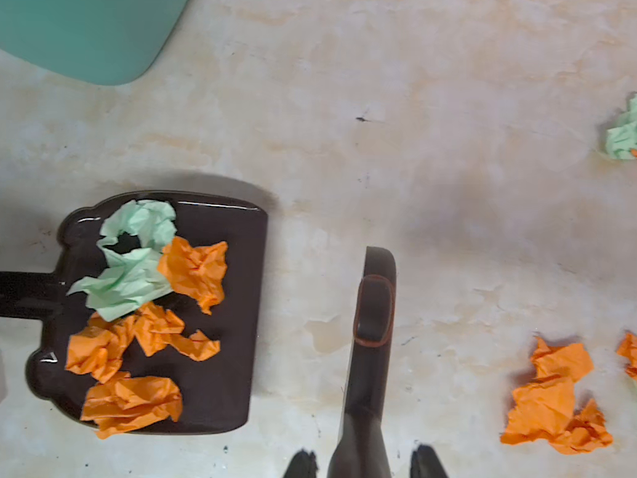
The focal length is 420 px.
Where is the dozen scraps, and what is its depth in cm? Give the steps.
Position in the image: (135, 401)
Opposite edges: (122, 373), (136, 429)
Span in pixels = sqrt((136 - 122)**2 + (429 - 373)**2) = 58 px
True span ~ 3.8 cm
Depth = focal length * true span / span in pixels = 420 * 3.8 / 58 = 27.5 cm
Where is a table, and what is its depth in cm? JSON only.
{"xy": [428, 44], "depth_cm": 42.6}
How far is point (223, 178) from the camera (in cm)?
38.2
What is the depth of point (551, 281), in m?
0.379
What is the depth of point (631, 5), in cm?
45.3
